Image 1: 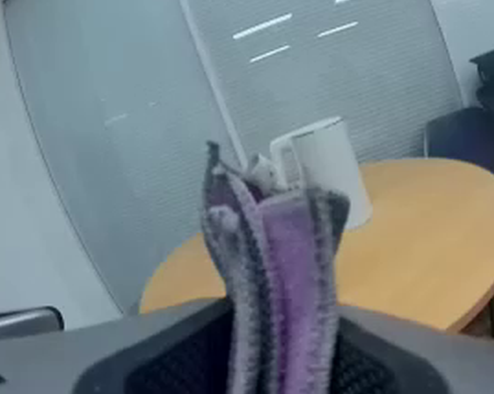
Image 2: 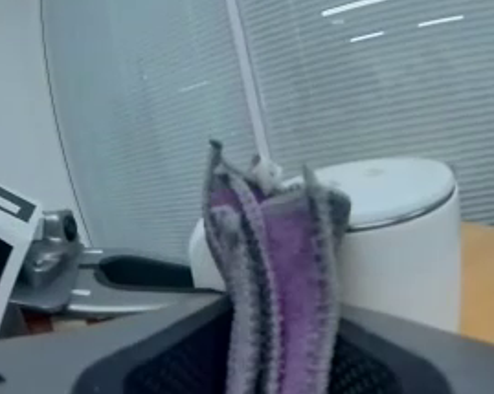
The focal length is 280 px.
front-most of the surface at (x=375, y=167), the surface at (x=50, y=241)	The surface at (x=50, y=241)
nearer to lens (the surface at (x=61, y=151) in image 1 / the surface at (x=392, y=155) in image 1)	The surface at (x=392, y=155) in image 1
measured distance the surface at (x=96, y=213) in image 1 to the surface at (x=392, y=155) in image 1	1.54 m
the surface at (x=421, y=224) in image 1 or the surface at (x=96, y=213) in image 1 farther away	The surface at (x=96, y=213) in image 1
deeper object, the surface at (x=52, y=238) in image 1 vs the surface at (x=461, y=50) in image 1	The surface at (x=52, y=238) in image 1
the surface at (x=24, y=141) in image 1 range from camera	1.31 m
